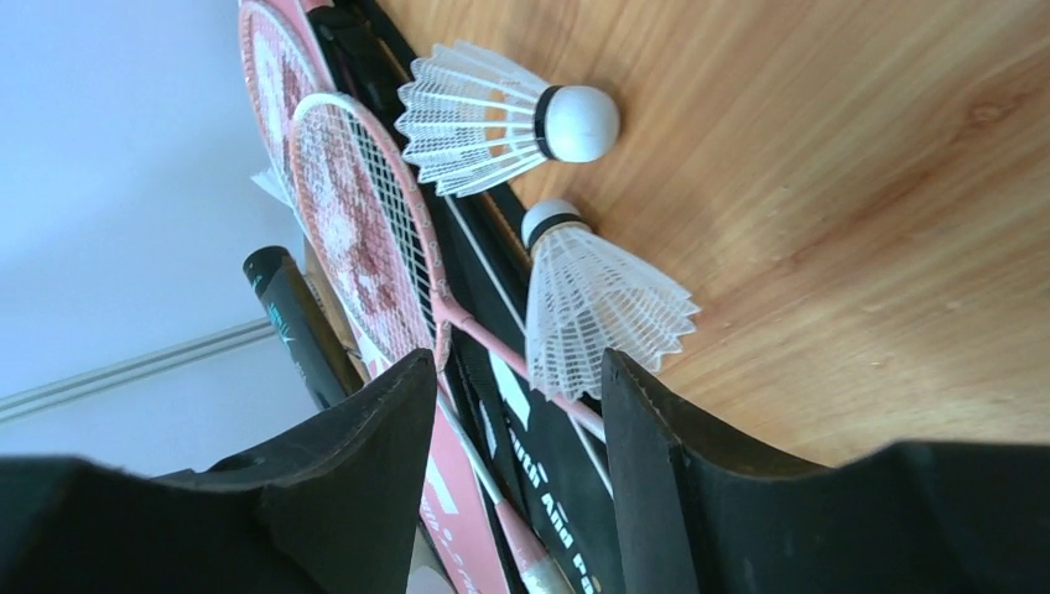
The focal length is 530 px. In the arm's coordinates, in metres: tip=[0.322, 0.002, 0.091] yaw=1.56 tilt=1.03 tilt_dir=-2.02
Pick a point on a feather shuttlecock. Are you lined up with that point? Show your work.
Feather shuttlecock: pixel (490, 120)
Spot straight below the gripper: (672, 291)
Gap right in the image ~ -0.069 m
Gap up in the image ~ 0.049 m
Image right, in the arm's axes = (cos(yaw), sin(yaw)) = (cos(1.56), sin(1.56)) = (0.011, 1.000)
Image up, in the arm's axes = (-sin(yaw), cos(yaw)) = (-1.000, 0.011)
Move = gap right * image right + gap up * image up = -0.069 * (0.011, 1.000) + 0.049 * (-1.000, 0.011) = (-0.050, -0.068) m
Target = tip + move = (0.322, 0.002) + (-0.050, -0.068) = (0.272, -0.066) m
Distance to move = sqrt((-0.050)**2 + (-0.068)**2) = 0.084 m
Lined up (within 0.02 m)? 0.084 >= 0.02, so no
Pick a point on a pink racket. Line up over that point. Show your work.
Pink racket: pixel (362, 204)
Spot straight below the gripper: (672, 291)
Gap right in the image ~ -0.234 m
Gap up in the image ~ -0.029 m, after correcting for the viewing angle (in raw pixels, the point is above the landing spot)
Image right, in the arm's axes = (cos(yaw), sin(yaw)) = (cos(1.56), sin(1.56)) = (0.011, 1.000)
Image up, in the arm's axes = (-sin(yaw), cos(yaw)) = (-1.000, 0.011)
Move = gap right * image right + gap up * image up = -0.234 * (0.011, 1.000) + (-0.029) * (-1.000, 0.011) = (0.026, -0.234) m
Target = tip + move = (0.322, 0.002) + (0.026, -0.234) = (0.348, -0.232) m
Distance to move = sqrt(0.026**2 + (-0.234)**2) = 0.235 m
Already lined up (within 0.02 m)? 0.235 >= 0.02, so no
